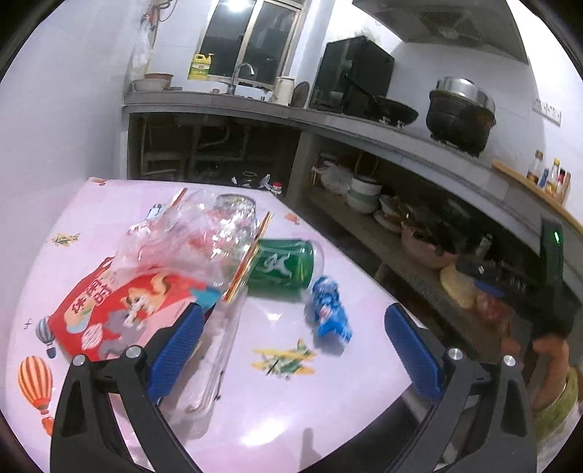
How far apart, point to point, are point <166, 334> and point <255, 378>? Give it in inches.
5.8 in
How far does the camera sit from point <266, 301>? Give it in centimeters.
28.8 cm
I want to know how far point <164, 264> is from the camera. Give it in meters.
0.203 m
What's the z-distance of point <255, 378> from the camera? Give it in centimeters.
19.0 cm
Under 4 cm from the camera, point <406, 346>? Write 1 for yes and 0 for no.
0
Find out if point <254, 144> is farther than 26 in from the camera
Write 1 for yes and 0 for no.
1
